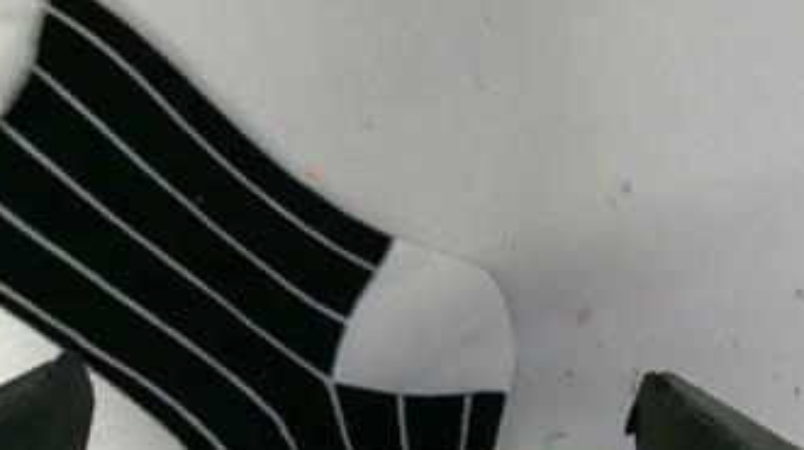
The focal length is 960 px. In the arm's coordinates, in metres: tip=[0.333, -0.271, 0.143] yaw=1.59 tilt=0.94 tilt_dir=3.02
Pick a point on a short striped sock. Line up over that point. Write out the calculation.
Short striped sock: at (196, 259)
Where the gripper would land: (298, 355)
Gap right in the picture ≈ -0.028 m
Gap up in the picture ≈ 0.027 m
Picture right, in the arm's axes = (cos(yaw), sin(yaw)) = (cos(1.59), sin(1.59)) = (-0.019, 1.000)
Picture up, in the arm's axes = (-sin(yaw), cos(yaw)) = (-1.000, -0.019)
Move = gap right × picture right + gap up × picture up = -0.028 × (-0.019, 1.000) + 0.027 × (-1.000, -0.019) = (-0.026, -0.029) m
Target = tip + move = (0.333, -0.271) + (-0.026, -0.029) = (0.307, -0.300) m
Distance to move = √((-0.026)² + (-0.029)²) = 0.039 m
Lined up before moving (within 0.02 m)? 0.039 ≥ 0.02, so no
